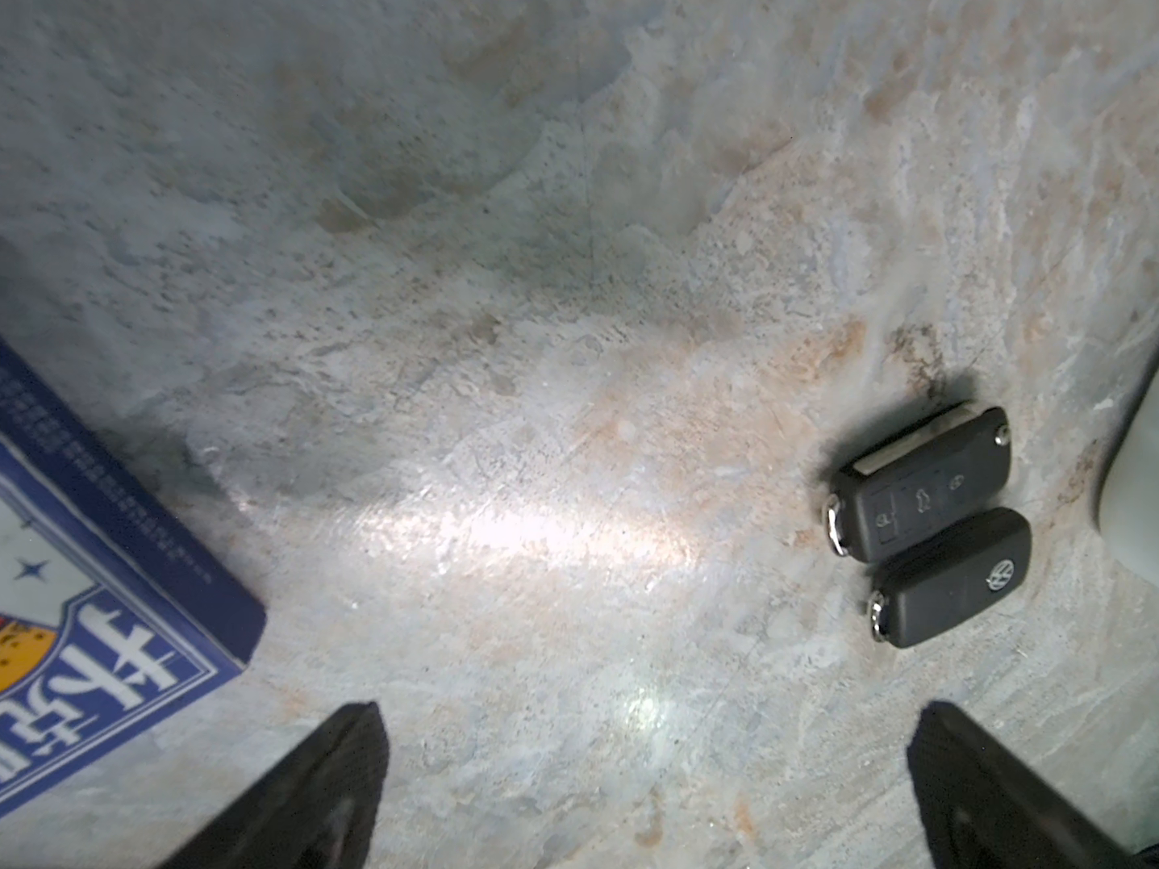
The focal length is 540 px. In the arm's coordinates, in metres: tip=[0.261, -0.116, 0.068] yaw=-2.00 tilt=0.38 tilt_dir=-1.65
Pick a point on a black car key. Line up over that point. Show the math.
Black car key: pixel (945, 580)
Spot straight below the gripper: (567, 541)
Offset right in the image ≈ 0.127 m
Offset up in the image ≈ -0.032 m
Image right, in the arm's axes = (cos(yaw), sin(yaw)) = (cos(-2.00), sin(-2.00)) = (-0.416, -0.909)
Image up, in the arm's axes = (-sin(yaw), cos(yaw)) = (0.909, -0.416)
Move = offset right * image right + offset up * image up = 0.127 * (-0.416, -0.909) + (-0.032) * (0.909, -0.416) = (-0.082, -0.102) m
Target = tip + move = (0.261, -0.116) + (-0.082, -0.102) = (0.179, -0.218) m
Distance to move = sqrt((-0.082)^2 + (-0.102)^2) = 0.131 m
Already lined up (within 0.02 m)? 0.131 >= 0.02, so no
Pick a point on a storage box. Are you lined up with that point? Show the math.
Storage box: pixel (64, 617)
Spot straight below the gripper: (567, 541)
Offset right in the image ≈ -0.093 m
Offset up in the image ≈ 0.017 m, after correcting for the viewing angle (in raw pixels, the point is below the landing spot)
Image right, in the arm's axes = (cos(yaw), sin(yaw)) = (cos(-2.00), sin(-2.00)) = (-0.416, -0.909)
Image up, in the arm's axes = (-sin(yaw), cos(yaw)) = (0.909, -0.416)
Move = offset right * image right + offset up * image up = -0.093 * (-0.416, -0.909) + 0.017 * (0.909, -0.416) = (0.054, 0.077) m
Target = tip + move = (0.261, -0.116) + (0.054, 0.077) = (0.315, -0.039) m
Distance to move = sqrt(0.054^2 + 0.077^2) = 0.094 m
Lined up (within 0.02 m)? 0.094 >= 0.02, so no
